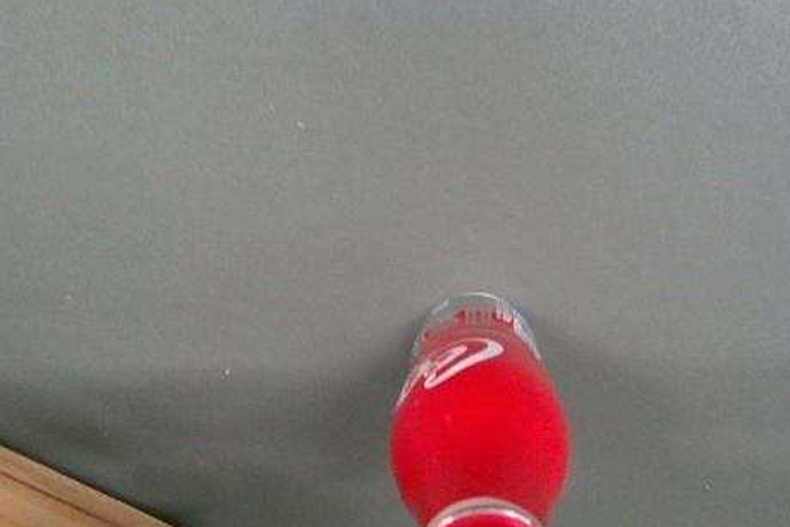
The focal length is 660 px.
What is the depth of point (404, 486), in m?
0.165
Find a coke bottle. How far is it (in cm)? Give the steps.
Position in the image: (478, 421)
Endpoints: (399, 487), (560, 487)
Apparent size = 560 - 399 = 161 px
True size: about 3.9 cm
Distance = focal length * true size / apparent size = 660 * 3.9 / 161 = 16.0 cm
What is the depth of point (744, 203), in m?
0.284
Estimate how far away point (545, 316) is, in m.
0.293
